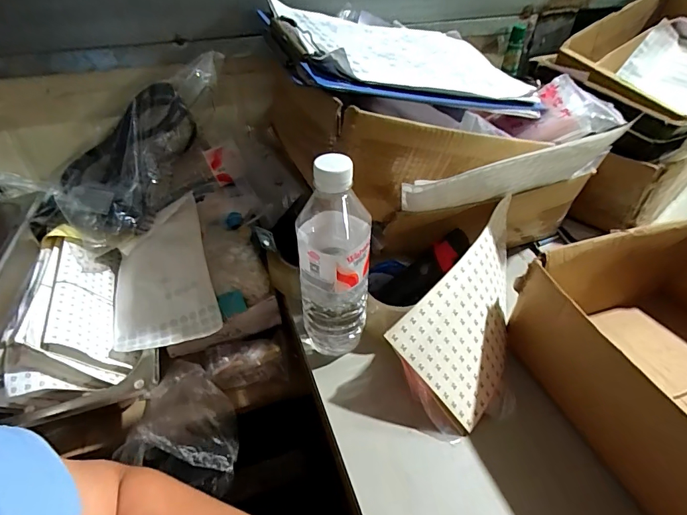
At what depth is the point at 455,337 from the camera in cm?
39.3

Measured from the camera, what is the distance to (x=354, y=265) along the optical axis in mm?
369

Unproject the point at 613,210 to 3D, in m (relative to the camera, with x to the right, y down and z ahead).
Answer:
(0.395, -0.069, 0.608)

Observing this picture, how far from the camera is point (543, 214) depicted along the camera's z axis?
0.555 metres

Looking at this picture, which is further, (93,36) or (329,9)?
(329,9)

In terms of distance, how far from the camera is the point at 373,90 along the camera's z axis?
392 mm

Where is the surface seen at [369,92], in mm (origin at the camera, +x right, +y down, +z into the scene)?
(24, -160, 394)

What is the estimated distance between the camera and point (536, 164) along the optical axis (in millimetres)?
429

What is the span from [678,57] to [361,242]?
70.3 centimetres

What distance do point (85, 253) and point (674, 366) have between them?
699mm

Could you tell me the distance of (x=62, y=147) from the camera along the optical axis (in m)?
0.567

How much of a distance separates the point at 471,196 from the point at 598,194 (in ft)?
0.843

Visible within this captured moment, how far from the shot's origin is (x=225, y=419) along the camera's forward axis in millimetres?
480

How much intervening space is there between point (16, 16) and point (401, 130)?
476mm

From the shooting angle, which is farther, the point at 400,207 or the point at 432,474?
the point at 400,207

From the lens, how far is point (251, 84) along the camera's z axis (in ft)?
1.883

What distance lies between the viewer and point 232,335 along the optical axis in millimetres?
518

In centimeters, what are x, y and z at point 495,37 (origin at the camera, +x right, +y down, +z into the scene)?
(23.8, -34.6, 64.2)

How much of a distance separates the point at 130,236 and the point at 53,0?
28.3 centimetres

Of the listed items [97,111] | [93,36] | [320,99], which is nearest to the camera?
[320,99]

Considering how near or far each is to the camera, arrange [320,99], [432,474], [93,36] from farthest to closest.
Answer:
[93,36] > [320,99] > [432,474]

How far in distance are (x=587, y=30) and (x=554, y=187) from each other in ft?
1.073

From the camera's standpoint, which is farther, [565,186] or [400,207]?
[565,186]
